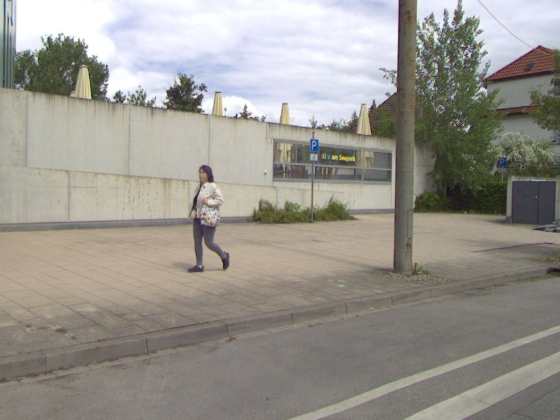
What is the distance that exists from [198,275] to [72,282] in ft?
5.97

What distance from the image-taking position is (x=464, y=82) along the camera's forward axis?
2786 centimetres

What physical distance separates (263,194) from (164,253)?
884cm

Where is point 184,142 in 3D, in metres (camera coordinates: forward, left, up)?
(17.77, 3.07, 2.07)

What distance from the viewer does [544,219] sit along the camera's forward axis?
23.0 metres

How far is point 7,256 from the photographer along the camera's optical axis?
27.6ft

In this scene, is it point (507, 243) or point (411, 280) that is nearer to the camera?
point (411, 280)

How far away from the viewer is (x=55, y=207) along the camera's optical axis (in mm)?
12904

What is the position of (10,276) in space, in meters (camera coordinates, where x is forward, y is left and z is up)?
(7.06, 3.55, -0.85)

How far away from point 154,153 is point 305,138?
23.7ft

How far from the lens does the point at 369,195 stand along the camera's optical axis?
25745 mm

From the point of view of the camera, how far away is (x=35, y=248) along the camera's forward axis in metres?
9.37

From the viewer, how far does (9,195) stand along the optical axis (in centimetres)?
1202

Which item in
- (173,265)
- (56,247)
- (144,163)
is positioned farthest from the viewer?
(144,163)

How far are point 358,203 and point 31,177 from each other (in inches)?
616

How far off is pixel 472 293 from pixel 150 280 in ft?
15.8

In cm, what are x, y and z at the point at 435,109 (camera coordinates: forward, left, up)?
(2871, -738, 474)

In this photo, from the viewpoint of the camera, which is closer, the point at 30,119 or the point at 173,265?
the point at 173,265

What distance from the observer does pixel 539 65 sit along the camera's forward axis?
149ft

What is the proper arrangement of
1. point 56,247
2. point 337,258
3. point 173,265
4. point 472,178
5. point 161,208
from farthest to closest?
point 472,178 > point 161,208 > point 337,258 > point 56,247 > point 173,265

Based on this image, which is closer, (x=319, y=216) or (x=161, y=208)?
(x=161, y=208)

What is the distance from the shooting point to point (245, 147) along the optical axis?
1989 cm

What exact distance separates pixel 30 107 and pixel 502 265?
11427 mm
